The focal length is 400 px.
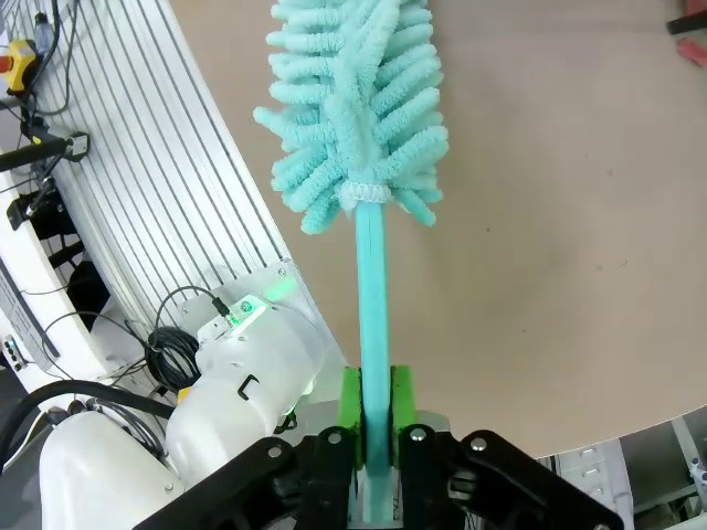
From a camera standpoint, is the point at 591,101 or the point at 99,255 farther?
the point at 99,255

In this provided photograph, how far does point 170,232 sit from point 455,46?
0.42 meters

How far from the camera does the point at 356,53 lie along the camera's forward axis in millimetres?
113

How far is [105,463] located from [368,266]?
0.967 feet

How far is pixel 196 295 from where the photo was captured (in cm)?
54.4

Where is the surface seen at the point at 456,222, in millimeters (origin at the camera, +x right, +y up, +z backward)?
(91, 43, -312)

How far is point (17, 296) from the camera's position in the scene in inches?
21.58

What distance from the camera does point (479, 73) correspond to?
256 mm

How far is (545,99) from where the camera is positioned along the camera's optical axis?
24.6 centimetres

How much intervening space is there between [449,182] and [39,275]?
24.38 inches

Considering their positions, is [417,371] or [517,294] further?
[417,371]

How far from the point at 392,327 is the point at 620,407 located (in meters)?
0.25

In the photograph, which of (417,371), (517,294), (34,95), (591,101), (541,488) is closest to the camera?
(541,488)

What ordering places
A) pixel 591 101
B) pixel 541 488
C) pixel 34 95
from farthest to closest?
1. pixel 34 95
2. pixel 591 101
3. pixel 541 488

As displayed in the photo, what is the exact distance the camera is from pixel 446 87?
10.67 inches

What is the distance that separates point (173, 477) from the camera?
31.9 centimetres

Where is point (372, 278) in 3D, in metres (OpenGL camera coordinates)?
(0.009, -0.001, -0.121)

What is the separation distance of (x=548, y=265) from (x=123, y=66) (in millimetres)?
538

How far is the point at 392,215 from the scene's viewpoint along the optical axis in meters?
0.33

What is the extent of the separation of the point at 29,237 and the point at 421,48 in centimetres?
64.6

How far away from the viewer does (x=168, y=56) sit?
39.7 centimetres

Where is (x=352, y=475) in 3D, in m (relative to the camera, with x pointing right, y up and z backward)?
(0.002, -0.049, -0.091)

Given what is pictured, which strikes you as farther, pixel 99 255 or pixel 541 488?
pixel 99 255
